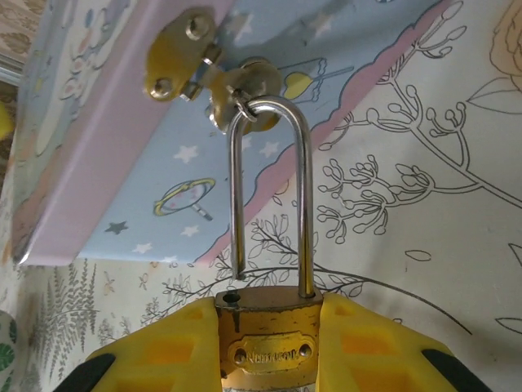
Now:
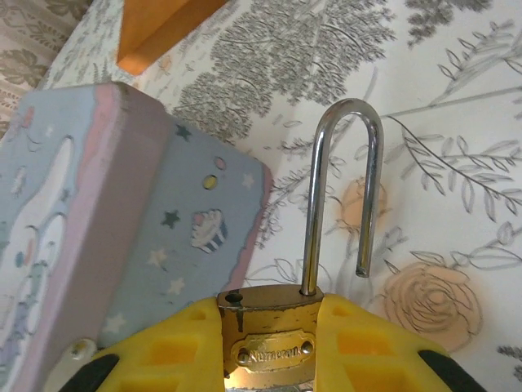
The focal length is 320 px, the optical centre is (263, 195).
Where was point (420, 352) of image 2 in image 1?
on the gripper
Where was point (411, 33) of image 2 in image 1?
out of view
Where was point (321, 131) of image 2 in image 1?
moved
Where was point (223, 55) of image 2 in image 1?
out of view
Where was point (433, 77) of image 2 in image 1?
out of view
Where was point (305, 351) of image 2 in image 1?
moved
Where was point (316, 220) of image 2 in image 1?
moved
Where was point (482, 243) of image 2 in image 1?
out of view
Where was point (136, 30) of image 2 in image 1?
out of view
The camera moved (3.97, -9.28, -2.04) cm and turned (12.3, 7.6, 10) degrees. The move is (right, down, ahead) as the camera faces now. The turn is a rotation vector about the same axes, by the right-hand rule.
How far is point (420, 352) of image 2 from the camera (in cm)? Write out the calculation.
In image 1: it moves with the camera, so can't triangulate
Depth by eye ≈ 6.3 cm
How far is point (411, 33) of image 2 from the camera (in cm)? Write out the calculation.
In image 1: out of view, so can't triangulate
Depth by eye ≈ 12.1 cm
